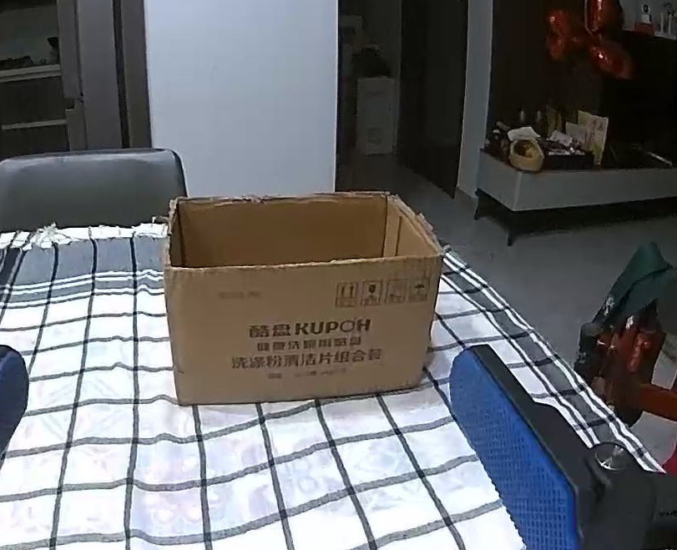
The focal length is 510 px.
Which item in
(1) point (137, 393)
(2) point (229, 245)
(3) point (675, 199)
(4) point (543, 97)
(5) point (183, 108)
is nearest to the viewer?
(1) point (137, 393)

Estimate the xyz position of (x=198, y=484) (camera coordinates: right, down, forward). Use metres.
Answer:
(-0.104, 0.170, 0.375)

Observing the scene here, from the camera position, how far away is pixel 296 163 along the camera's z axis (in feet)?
5.339

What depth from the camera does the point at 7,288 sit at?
0.589m

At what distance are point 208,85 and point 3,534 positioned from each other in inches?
54.28

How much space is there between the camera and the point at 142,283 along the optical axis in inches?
25.19

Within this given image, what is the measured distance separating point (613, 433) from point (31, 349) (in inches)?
24.02

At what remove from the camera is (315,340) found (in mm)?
437

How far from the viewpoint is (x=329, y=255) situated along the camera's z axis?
1.844ft

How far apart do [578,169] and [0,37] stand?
394.6cm

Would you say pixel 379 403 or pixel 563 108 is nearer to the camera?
pixel 379 403

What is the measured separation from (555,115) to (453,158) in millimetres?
711

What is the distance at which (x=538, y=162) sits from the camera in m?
2.308

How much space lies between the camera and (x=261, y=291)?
0.401 m

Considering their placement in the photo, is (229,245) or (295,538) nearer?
(295,538)

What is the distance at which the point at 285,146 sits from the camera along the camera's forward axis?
62.56 inches

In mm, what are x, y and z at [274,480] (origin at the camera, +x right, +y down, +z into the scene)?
(-45, 166, 389)

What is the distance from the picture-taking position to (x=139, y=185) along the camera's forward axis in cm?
82.9

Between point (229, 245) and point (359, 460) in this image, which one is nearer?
point (359, 460)

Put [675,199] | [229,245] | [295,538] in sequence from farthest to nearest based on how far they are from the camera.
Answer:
[675,199] → [229,245] → [295,538]

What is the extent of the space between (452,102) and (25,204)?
2.672 metres

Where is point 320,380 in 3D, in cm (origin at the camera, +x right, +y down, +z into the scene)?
(-1.5, 9.7, 46.4)

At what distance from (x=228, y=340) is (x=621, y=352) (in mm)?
533
